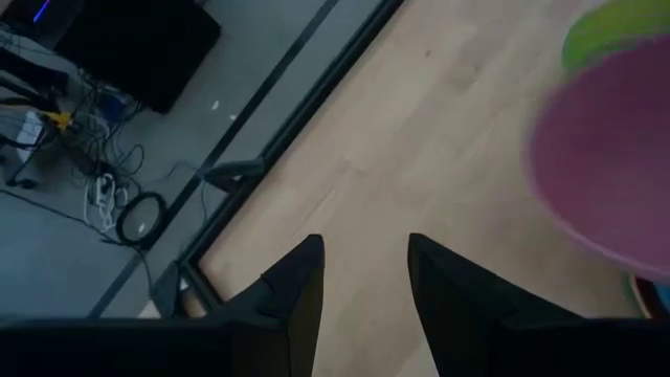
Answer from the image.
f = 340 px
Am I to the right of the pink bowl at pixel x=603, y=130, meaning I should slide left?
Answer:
no
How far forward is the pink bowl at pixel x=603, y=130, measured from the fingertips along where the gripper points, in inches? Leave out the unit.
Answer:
4.7
